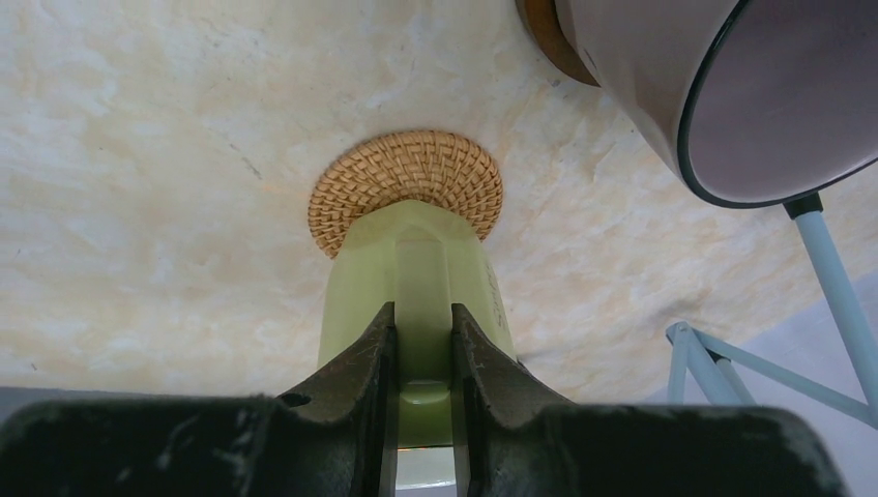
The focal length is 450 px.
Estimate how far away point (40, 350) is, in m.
0.25
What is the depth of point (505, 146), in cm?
21.8
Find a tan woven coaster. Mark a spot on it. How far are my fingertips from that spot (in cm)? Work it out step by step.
Where the fingertips would meet: pixel (427, 313), depth ≈ 14.9 cm
Tan woven coaster: pixel (428, 166), depth ≈ 20.9 cm
Ahead = object depth - fingertip depth = 20.9 - 14.9 = 6.0 cm
Right of the fingertips ≈ -0.1 cm
Down from the fingertips ≈ -6.0 cm
Total distance = sqrt(ahead^2 + right^2 + down^2) = sqrt(6.0^2 + (-0.1)^2 + (-6.0)^2) = 8.5 cm
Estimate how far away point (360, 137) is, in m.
0.20
